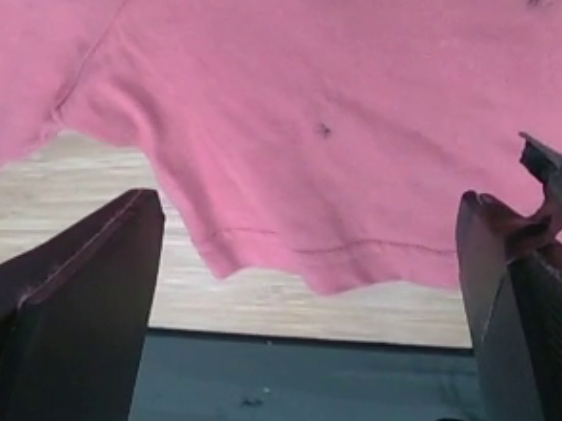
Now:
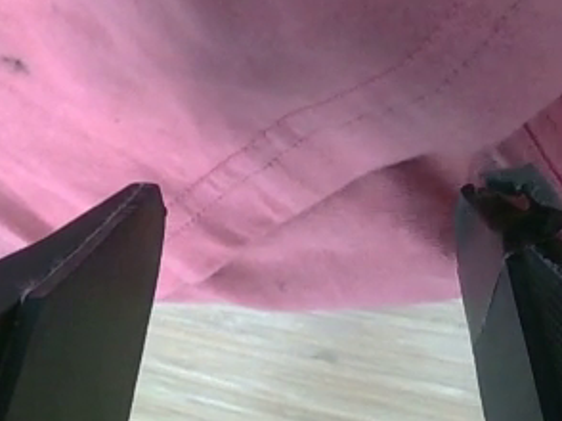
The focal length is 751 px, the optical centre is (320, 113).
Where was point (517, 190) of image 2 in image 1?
moved
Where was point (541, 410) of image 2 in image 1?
on the gripper
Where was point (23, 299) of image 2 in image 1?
on the gripper
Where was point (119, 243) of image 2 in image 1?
on the gripper
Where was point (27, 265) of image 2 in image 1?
on the gripper
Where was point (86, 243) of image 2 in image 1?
on the gripper
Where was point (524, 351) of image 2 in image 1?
on the gripper
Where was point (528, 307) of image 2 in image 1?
on the gripper
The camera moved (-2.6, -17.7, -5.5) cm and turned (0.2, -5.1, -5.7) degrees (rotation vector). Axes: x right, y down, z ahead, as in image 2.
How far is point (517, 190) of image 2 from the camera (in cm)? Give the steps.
Same point in image 1: it moved, so can't triangulate
Depth ~ 13.3 cm
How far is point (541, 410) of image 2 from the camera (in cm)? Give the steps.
Same point in image 1: it moves with the camera, so can't triangulate
Depth ~ 9.6 cm
